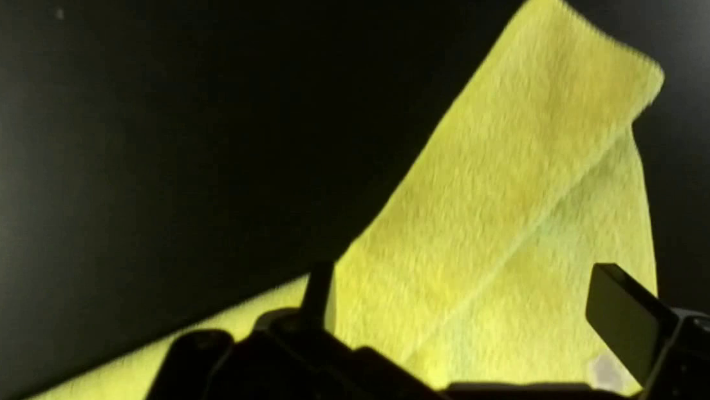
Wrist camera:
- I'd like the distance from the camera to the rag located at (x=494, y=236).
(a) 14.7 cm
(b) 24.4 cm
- (b) 24.4 cm
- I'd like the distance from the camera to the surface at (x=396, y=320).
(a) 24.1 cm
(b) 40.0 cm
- (a) 24.1 cm
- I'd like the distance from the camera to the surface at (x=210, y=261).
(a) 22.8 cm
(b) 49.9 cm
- (a) 22.8 cm
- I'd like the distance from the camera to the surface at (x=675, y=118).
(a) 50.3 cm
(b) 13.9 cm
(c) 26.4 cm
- (c) 26.4 cm
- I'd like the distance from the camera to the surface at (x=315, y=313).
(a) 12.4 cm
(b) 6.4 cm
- (a) 12.4 cm
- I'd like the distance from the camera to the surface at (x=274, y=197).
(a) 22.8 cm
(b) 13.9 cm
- (a) 22.8 cm
